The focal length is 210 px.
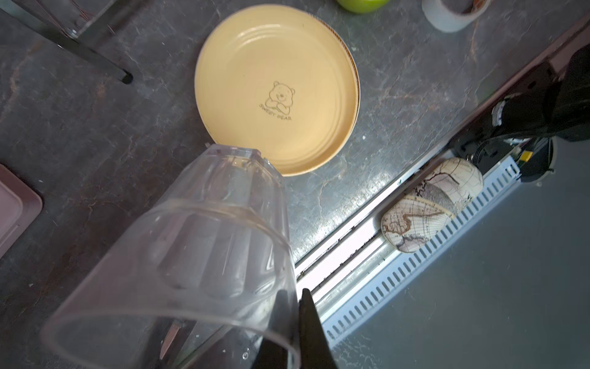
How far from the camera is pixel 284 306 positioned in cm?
8.1

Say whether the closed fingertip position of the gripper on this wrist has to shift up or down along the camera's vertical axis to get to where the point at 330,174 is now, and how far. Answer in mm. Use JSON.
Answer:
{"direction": "up", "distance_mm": 64}

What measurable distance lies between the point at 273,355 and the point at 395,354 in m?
0.376

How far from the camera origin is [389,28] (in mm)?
319

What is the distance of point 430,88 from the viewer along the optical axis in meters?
0.326

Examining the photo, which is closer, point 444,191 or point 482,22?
point 444,191

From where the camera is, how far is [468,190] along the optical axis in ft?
0.941

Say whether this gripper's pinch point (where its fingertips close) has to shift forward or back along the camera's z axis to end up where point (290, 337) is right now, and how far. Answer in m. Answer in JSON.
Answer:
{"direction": "back", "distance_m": 0.024}

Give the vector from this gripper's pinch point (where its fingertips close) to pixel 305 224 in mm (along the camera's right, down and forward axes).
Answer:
(21, 8, 223)

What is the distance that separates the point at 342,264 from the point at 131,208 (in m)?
0.324

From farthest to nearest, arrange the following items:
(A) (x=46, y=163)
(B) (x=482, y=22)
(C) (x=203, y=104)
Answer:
(B) (x=482, y=22) > (A) (x=46, y=163) > (C) (x=203, y=104)

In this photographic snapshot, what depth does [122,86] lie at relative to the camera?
0.970 feet

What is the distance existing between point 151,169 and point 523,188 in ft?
1.913

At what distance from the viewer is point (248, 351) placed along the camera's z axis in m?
0.314

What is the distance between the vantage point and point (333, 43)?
272 millimetres

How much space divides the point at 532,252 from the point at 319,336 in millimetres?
476

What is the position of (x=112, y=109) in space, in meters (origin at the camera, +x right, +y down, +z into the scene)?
(-0.257, -0.098, 0.295)

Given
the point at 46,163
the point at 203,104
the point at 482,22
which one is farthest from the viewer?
the point at 482,22

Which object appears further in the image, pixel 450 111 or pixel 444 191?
pixel 450 111

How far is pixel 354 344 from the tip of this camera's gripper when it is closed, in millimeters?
310

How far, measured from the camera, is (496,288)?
33.7cm

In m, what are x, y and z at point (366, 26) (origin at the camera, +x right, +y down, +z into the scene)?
(0.113, -0.223, 0.316)

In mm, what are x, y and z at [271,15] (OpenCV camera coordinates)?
(-27, -197, 260)

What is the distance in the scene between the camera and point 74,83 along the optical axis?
11.46 inches

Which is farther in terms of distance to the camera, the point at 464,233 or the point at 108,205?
the point at 464,233

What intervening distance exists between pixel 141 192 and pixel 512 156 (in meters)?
0.578

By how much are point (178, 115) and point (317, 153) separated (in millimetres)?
207
